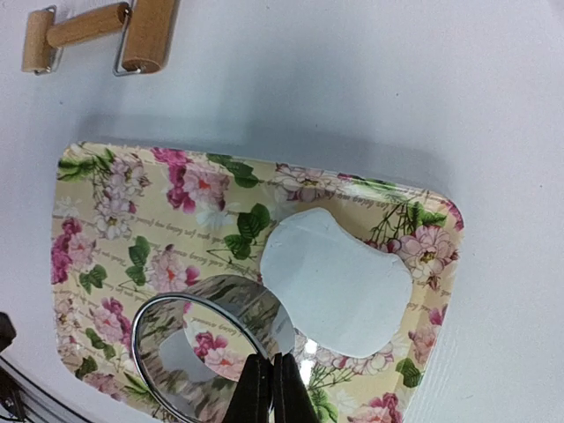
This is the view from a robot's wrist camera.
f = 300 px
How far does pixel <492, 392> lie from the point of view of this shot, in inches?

6.4 inches

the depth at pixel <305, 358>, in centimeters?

18.4 centimeters

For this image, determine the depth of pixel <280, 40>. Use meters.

0.182 meters

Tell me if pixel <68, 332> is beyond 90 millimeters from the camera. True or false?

True

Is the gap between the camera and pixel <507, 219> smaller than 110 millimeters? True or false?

False

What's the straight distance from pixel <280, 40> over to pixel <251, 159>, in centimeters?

8.7 centimeters

